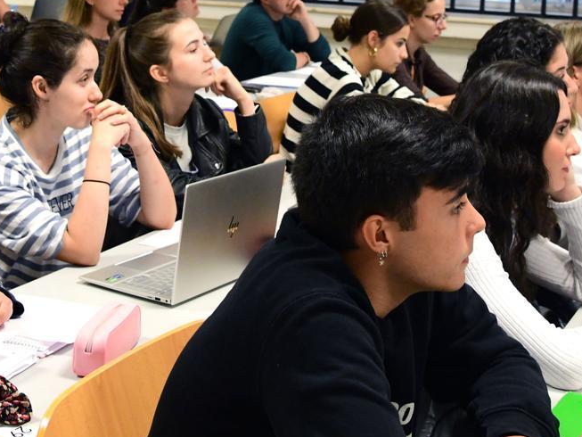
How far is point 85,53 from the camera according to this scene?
2.53 meters

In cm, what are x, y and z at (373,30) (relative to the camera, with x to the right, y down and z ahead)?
(32, -73, 421)

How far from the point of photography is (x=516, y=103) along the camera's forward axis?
2.06 metres

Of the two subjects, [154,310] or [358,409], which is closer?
[358,409]

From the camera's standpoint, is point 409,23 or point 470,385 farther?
point 409,23

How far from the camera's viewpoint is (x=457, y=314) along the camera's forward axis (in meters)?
1.57

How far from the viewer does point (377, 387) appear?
1223 millimetres

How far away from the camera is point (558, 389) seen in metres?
1.76

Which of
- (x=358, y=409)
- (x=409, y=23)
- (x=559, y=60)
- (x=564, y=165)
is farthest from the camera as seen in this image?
(x=409, y=23)

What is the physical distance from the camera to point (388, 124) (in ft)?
4.21

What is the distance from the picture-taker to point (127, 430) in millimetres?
1518

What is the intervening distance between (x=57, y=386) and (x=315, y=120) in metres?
0.65

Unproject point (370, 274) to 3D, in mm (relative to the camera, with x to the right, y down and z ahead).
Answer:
(98, 69, 1352)

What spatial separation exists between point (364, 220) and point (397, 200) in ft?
0.16

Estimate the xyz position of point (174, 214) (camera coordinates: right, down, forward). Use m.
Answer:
(-0.29, -0.01, 2.70)

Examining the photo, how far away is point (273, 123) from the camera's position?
13.0 feet

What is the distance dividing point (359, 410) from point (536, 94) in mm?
1056

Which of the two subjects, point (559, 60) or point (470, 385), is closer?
point (470, 385)

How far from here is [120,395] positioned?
149 centimetres

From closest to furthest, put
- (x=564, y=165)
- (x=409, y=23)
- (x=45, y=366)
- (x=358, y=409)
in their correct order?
(x=358, y=409) → (x=45, y=366) → (x=564, y=165) → (x=409, y=23)

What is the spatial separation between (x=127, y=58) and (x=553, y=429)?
199 centimetres

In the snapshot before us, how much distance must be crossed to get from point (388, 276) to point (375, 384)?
0.18 metres

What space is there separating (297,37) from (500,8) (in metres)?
1.41
